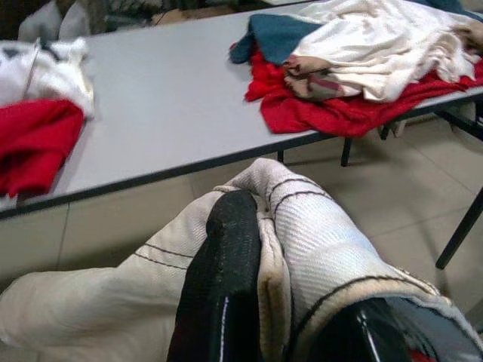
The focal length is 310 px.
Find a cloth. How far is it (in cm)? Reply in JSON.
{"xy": [31, 75], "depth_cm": 48.4}
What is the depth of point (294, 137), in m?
0.412
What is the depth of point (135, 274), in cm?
11.2
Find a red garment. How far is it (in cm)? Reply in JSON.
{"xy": [39, 130], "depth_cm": 39.8}
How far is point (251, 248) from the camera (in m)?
0.064
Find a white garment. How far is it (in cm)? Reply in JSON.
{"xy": [381, 45], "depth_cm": 50.0}
